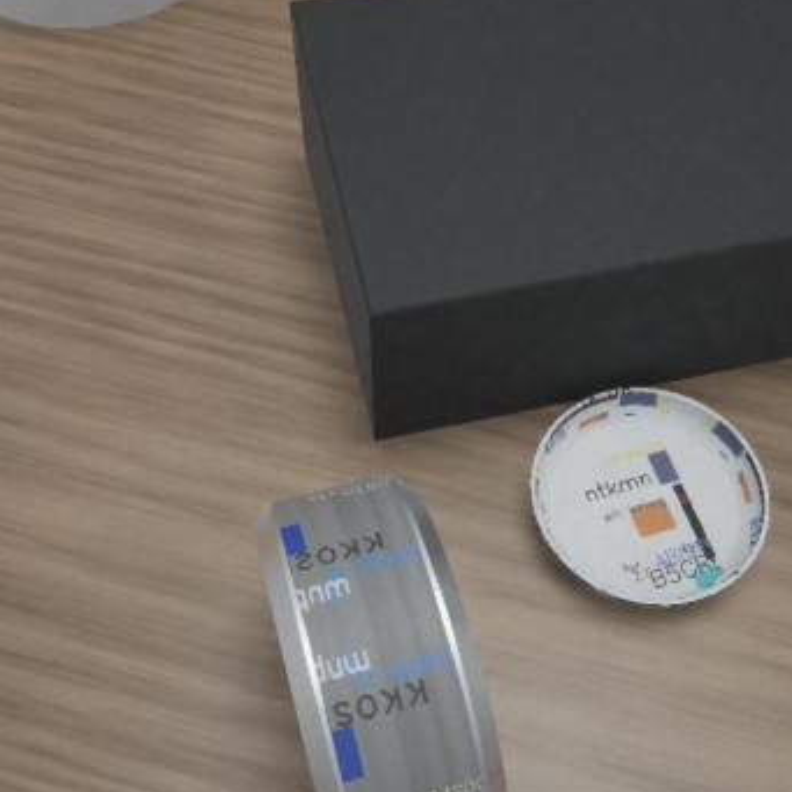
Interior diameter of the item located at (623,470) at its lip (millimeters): 61 mm
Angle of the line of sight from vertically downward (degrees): 30°
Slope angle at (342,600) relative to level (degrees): 6°
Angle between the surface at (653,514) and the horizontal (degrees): 0°
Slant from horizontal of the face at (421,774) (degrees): 41°
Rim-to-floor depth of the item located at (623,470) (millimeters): 10 mm
